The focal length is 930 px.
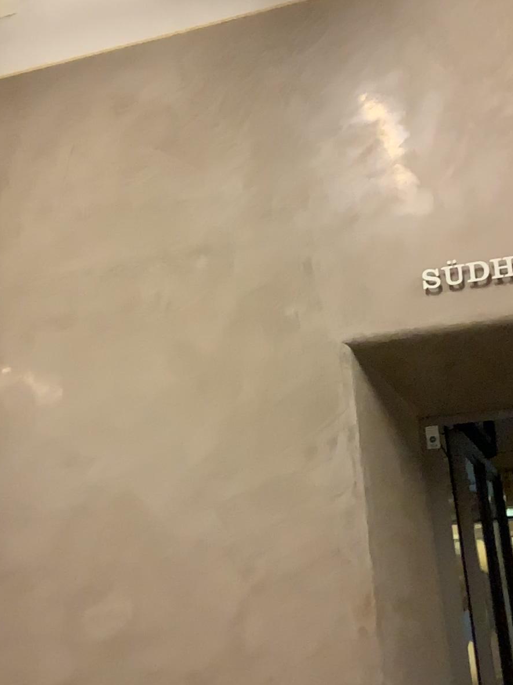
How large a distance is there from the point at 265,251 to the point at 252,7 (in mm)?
1112

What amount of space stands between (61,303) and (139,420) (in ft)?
2.06

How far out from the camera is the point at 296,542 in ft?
10.6

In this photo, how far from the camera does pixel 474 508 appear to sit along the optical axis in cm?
401

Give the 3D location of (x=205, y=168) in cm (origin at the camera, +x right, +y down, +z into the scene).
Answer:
(-21, -71, 375)

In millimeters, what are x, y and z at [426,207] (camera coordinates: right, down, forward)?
(625, -497, 3426)

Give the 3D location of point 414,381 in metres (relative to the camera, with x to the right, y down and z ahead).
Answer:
(0.60, 0.15, 3.60)

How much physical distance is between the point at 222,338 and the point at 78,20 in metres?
1.71

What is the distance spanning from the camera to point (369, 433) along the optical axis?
3.37m

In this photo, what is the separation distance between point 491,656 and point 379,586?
1.19 m

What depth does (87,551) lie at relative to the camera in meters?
3.46

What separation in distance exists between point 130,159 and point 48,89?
602 millimetres

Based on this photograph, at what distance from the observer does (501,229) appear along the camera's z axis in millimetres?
3330

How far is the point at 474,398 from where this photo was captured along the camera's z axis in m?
3.75

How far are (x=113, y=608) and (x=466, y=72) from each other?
2.38 meters

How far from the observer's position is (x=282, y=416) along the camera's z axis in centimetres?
338

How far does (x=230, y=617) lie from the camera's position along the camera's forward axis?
3238 mm

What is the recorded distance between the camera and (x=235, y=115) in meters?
3.77
